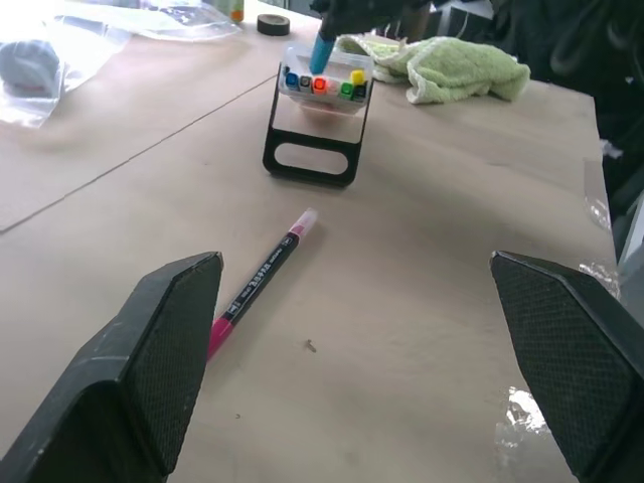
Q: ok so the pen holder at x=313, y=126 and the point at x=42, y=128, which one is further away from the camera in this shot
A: The pen holder at x=313, y=126
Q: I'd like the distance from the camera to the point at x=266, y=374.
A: 0.192 meters
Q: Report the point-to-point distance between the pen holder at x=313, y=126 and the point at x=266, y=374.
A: 0.253 meters
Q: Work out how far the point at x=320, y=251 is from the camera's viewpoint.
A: 0.261 meters
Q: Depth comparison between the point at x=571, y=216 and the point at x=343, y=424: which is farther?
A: The point at x=571, y=216
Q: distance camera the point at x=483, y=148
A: 0.399 meters
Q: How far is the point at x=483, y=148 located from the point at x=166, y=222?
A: 0.309 meters
